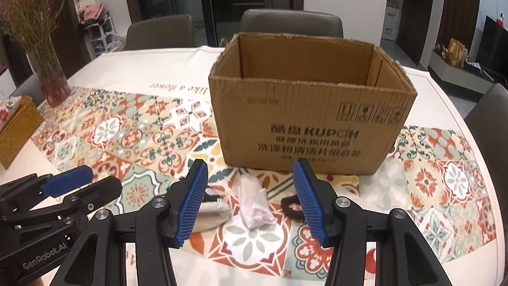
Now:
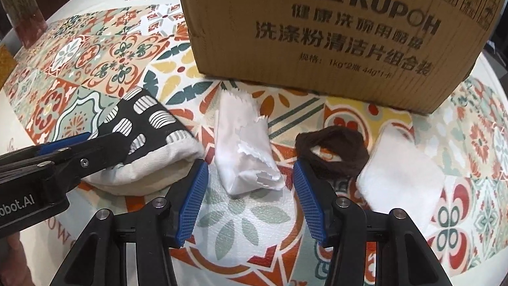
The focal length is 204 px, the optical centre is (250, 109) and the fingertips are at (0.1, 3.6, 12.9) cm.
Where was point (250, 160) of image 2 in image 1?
[258, 211]
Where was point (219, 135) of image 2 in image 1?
[242, 200]
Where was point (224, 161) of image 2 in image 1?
[245, 212]
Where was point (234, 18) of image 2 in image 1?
[246, 141]
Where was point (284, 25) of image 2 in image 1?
[273, 144]
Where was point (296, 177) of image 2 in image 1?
[281, 218]
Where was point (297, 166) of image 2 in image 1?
[282, 213]
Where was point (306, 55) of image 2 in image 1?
[285, 156]
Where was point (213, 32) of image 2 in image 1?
[235, 146]
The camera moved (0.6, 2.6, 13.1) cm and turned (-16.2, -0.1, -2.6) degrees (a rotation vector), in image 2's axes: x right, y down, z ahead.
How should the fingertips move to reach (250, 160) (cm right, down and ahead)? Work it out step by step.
Same point in image 1: (258, 211)
Lens distortion: too large to triangulate
Depth ≈ 11.2 cm
Right of the camera = (x − centre x) × depth ÷ focal length = (250 − 250) × 11.2 ÷ 204 = 0.0 cm
Down from the camera = (y − centre y) × depth ÷ focal length = (160 − 109) × 11.2 ÷ 204 = 2.8 cm
Offset = (right, down, depth) − fingertips = (0.0, 2.8, 11.2) − (0.1, 3.6, 12.9) = (-0.1, -0.8, -1.7) cm
Between the fingers? maybe
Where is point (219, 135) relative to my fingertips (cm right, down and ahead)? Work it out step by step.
Same point in image 1: (242, 200)
Lens distortion: too large to triangulate
Depth ≈ 13.1 cm
Right of the camera = (x − centre x) × depth ÷ focal length = (219 − 250) × 13.1 ÷ 204 = -2.0 cm
Down from the camera = (y − centre y) × depth ÷ focal length = (135 − 109) × 13.1 ÷ 204 = 1.7 cm
Offset = (right, down, depth) − fingertips = (-2.0, 1.7, 13.1) − (0.1, 3.6, 12.9) = (-2.1, -1.9, 0.2) cm
Between the fingers? no
